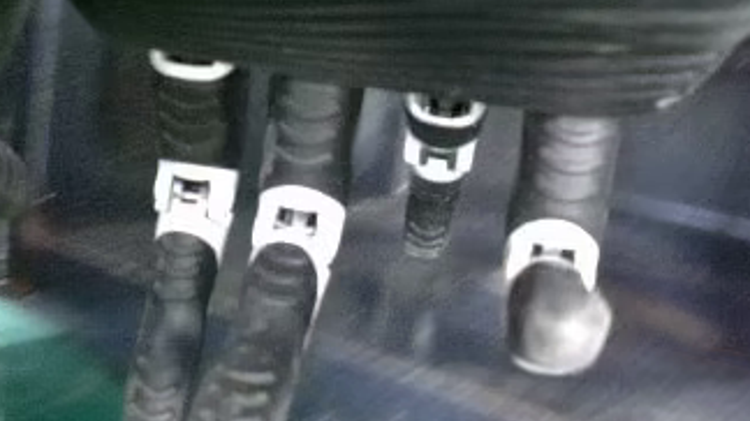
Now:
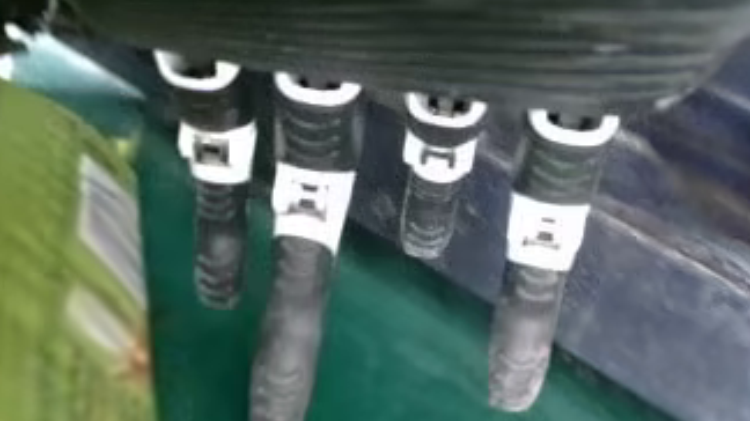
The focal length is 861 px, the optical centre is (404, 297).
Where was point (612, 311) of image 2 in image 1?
out of view
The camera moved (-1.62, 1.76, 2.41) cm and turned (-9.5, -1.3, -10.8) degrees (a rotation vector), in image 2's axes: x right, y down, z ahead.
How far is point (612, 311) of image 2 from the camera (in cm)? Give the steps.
Match in image 1: out of view, so can't triangulate
Depth: about 21.8 cm
